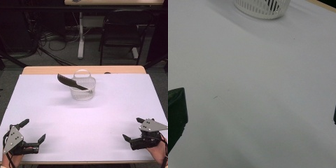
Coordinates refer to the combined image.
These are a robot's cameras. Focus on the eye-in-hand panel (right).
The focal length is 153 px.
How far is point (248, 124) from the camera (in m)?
0.17
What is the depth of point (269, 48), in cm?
26.2
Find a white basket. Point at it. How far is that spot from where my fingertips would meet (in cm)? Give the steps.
Where the fingertips would meet: pixel (259, 92), depth ≈ 11.2 cm
White basket: pixel (262, 8), depth ≈ 29.6 cm
Ahead = object depth - fingertip depth = 29.6 - 11.2 = 18.4 cm
Right of the fingertips ≈ 2.1 cm
Down from the fingertips ≈ -15.4 cm
Total distance = sqrt(ahead^2 + right^2 + down^2) = sqrt(18.4^2 + 2.1^2 + (-15.4)^2) = 24.1 cm
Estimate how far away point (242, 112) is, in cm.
17.8
